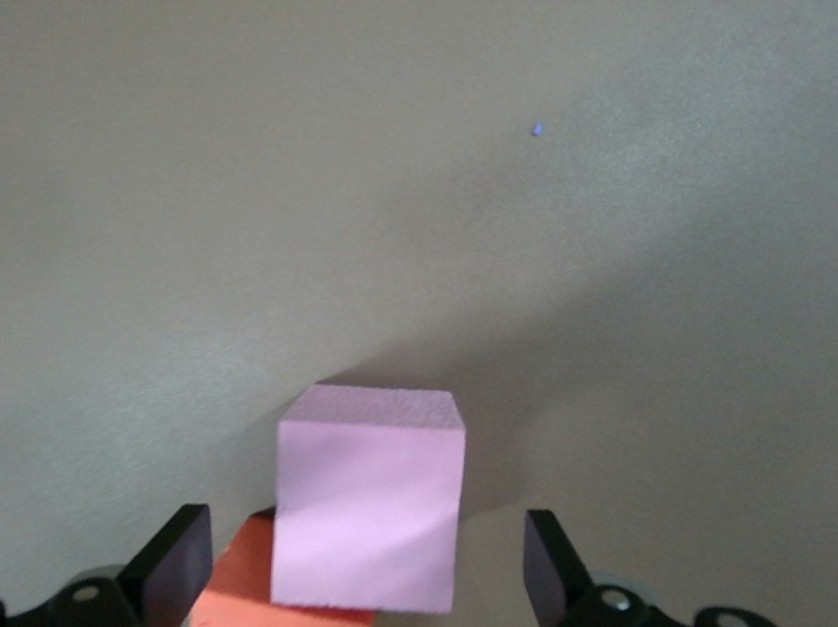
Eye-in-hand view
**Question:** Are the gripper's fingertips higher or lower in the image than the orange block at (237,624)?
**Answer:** Higher

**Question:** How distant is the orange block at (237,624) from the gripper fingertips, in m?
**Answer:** About 0.057m

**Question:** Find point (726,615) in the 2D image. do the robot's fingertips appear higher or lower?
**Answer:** Higher

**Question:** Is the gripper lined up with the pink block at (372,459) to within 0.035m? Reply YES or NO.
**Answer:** YES

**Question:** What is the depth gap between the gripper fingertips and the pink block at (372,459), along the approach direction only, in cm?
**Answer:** About 0.7cm

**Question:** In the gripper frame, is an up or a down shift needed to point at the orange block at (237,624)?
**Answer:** Down

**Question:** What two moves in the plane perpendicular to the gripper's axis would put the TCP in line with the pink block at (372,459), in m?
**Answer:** 0.001m to the right, then 0.022m up

